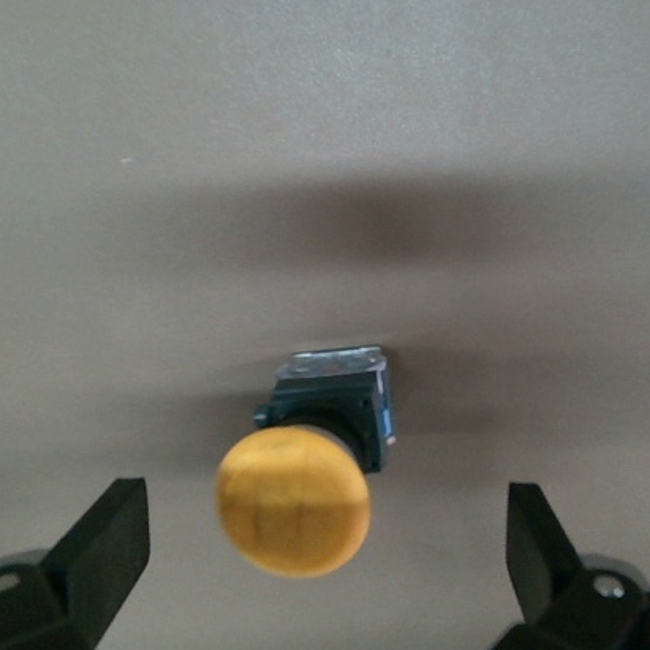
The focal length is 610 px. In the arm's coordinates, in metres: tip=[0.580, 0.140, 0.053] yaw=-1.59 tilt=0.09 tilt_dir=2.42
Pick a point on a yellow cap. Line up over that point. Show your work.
Yellow cap: at (293, 500)
Where the gripper would land: (333, 498)
Gap right in the image ≈ -0.007 m
Gap up in the image ≈ 0.013 m
Image right, in the arm's axes = (cos(yaw), sin(yaw)) = (cos(-1.59), sin(-1.59)) = (-0.019, -1.000)
Image up, in the arm's axes = (-sin(yaw), cos(yaw)) = (1.000, -0.019)
Move = gap right × image right + gap up × image up = -0.007 × (-0.019, -1.000) + 0.013 × (1.000, -0.019) = (0.013, 0.007) m
Goal = tip + move = (0.580, 0.140) + (0.013, 0.007) = (0.593, 0.147) m
Distance to move = √(0.013² + 0.007²) = 0.015 m
Lined up already (within 0.02 m)? 0.015 < 0.02, so yes
